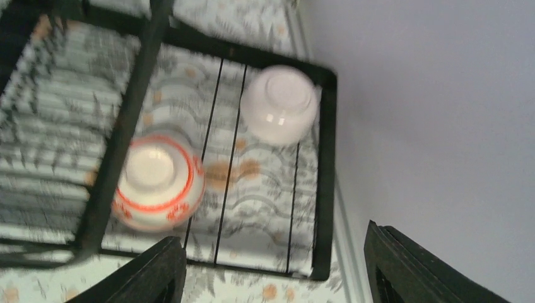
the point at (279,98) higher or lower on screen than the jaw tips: higher
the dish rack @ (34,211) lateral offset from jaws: left: 28 cm
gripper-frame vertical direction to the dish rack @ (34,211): down
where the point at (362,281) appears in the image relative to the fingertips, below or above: below
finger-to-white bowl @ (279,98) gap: 27 cm
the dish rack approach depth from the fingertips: 17 cm
